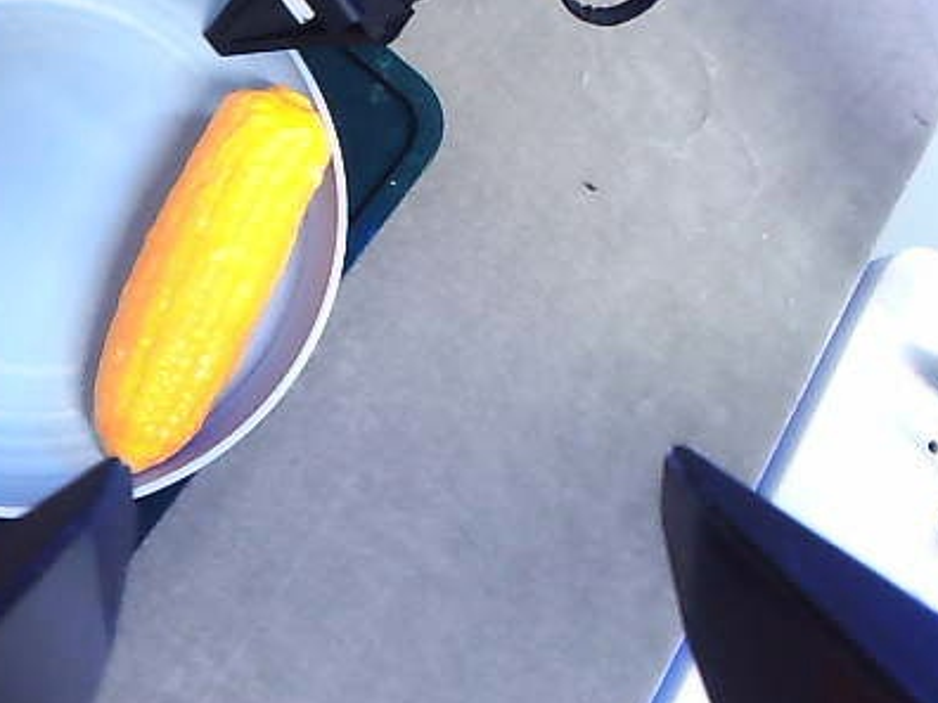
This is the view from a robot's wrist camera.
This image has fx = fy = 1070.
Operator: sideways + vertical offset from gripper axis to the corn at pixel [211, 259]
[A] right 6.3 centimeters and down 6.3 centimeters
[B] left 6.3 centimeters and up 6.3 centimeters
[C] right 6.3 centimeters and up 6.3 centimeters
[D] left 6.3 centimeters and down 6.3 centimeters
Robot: [D]
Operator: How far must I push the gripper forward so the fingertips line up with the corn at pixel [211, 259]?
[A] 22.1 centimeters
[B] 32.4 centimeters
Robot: [A]
